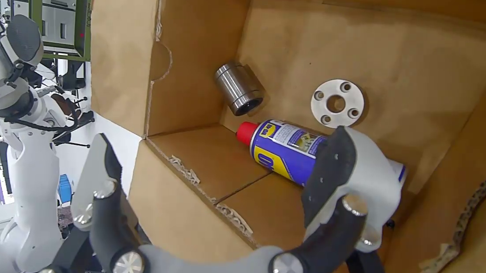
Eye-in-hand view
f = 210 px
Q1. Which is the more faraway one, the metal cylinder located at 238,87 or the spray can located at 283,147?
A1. The metal cylinder is the farther one.

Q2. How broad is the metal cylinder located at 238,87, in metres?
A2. 0.048 m

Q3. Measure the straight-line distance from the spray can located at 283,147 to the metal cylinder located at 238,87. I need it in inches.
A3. Looks like 4.5 in.

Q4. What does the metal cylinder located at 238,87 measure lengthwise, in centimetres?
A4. About 8.1 cm.

